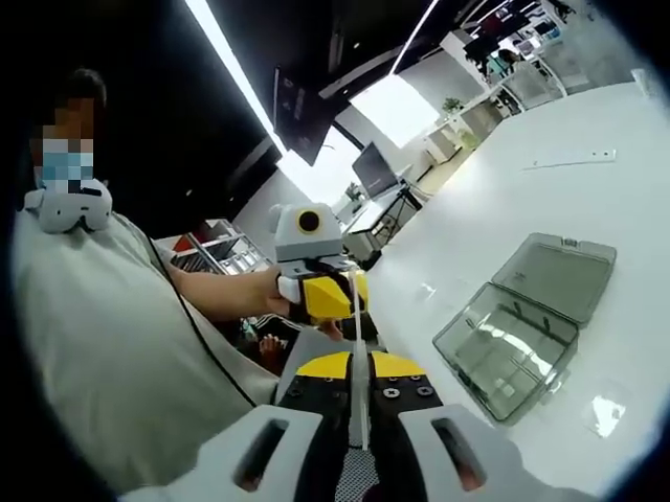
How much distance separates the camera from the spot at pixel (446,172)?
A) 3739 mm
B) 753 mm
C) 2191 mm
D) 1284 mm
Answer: A
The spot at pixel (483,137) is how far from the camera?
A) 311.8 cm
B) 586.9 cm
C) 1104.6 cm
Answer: A
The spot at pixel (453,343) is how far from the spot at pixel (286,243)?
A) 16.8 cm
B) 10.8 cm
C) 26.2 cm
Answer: C
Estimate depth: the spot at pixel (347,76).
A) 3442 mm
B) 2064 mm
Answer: A
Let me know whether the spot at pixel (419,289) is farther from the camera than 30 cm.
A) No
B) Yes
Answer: B
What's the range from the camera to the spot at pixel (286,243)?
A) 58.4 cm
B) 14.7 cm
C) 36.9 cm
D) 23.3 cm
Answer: D
